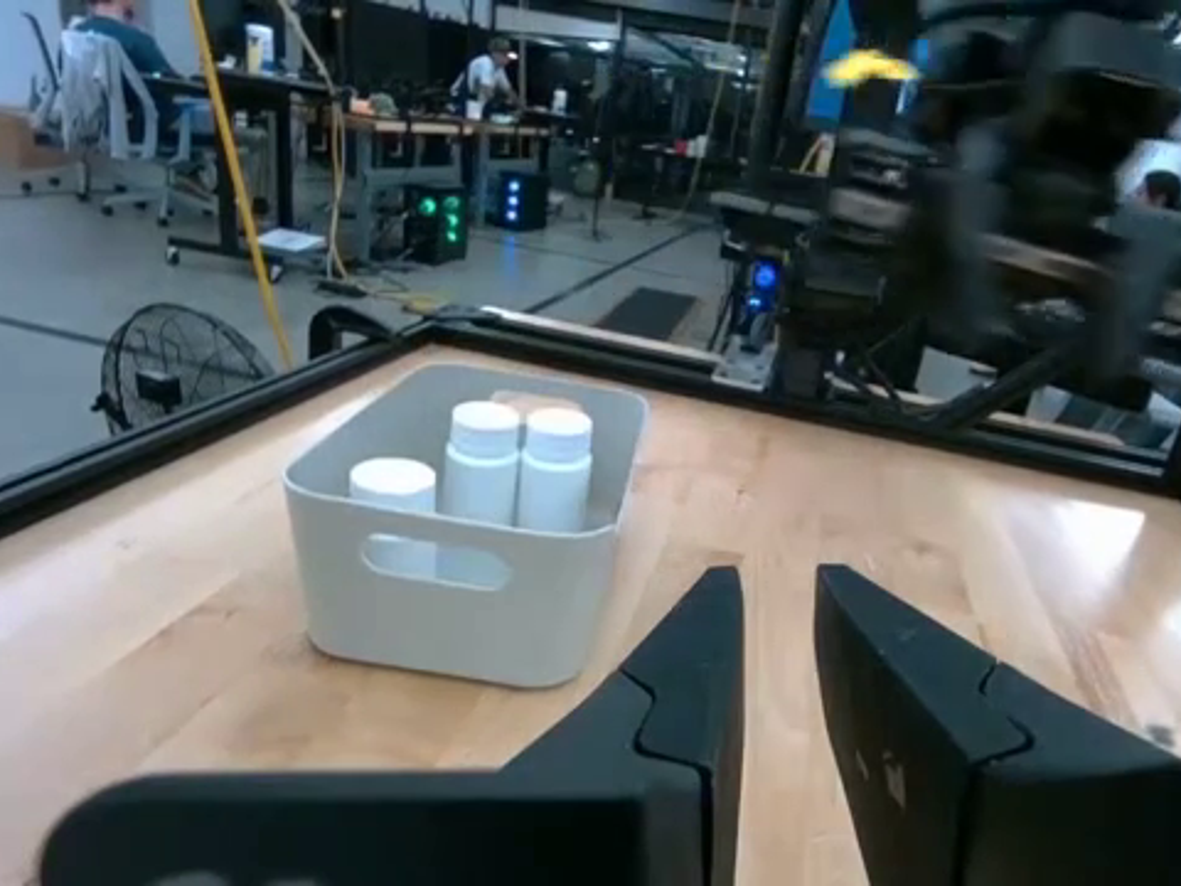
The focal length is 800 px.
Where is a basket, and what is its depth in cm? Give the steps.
Pixel: (421, 623)
Edges: (285, 491), (613, 545)
Size in pixels = √((613 - 285)² + (545 - 491)²) = 332 px
Real size ≈ 13.0 cm
Distance = focal length × real size / size in pixels = 800 × 13.0 / 332 = 31.3 cm
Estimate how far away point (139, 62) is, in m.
3.662
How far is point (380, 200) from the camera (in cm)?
376.8
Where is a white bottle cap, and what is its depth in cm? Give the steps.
Pixel: (485, 422)
Edges: (451, 429), (517, 429)
Size in pixels = 517 - 451 = 66 px
Real size ≈ 3.5 cm
Distance = focal length × real size / size in pixels = 800 × 3.5 / 66 = 42.4 cm
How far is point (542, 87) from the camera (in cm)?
422.9
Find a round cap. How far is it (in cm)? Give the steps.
Pixel: (387, 481)
Edges: (350, 477), (433, 486)
Size in pixels = √((433 - 350)² + (486 - 477)²) = 83 px
Real size ≈ 3.8 cm
Distance = focal length × real size / size in pixels = 800 × 3.8 / 83 = 36.6 cm
